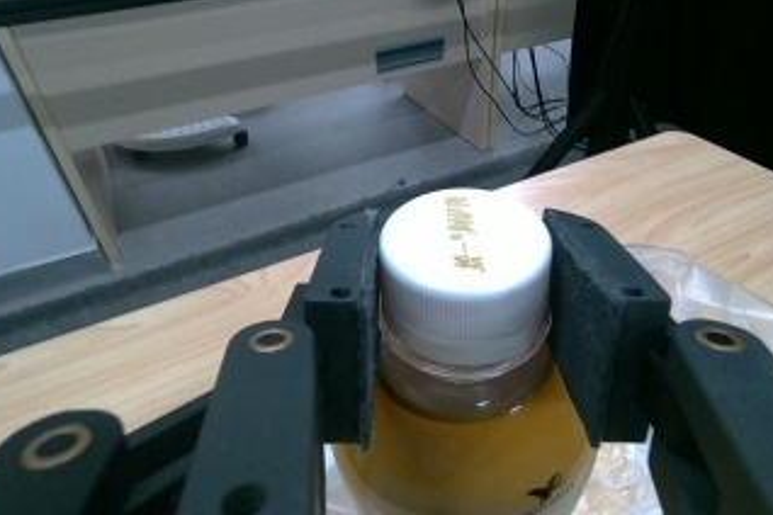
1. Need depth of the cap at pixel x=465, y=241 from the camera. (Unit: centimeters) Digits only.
9.0
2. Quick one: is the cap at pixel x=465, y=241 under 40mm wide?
Yes
